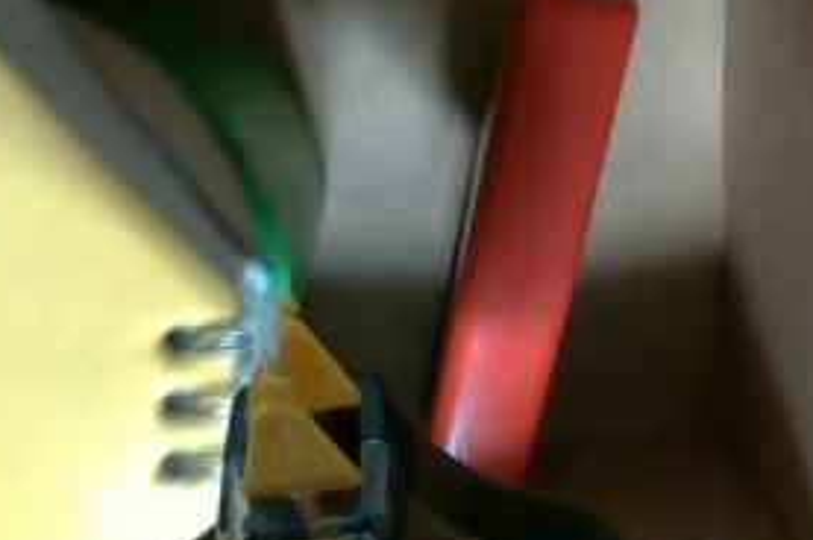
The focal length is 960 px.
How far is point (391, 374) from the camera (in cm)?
21.9
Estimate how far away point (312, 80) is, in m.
0.19
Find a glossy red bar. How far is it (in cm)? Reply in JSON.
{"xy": [570, 45], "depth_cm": 16.3}
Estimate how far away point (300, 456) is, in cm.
8.4
